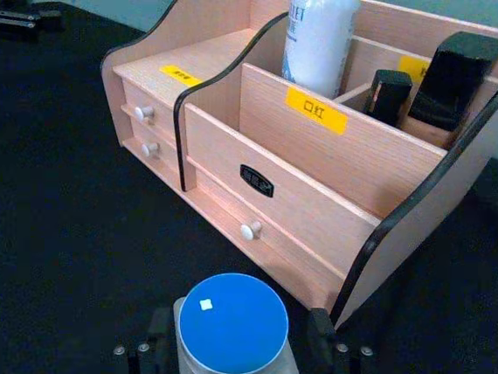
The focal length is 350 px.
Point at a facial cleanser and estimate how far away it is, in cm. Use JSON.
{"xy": [318, 45], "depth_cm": 22.3}
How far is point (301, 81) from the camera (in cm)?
24.3
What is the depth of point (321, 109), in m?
0.23
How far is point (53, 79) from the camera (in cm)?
48.1
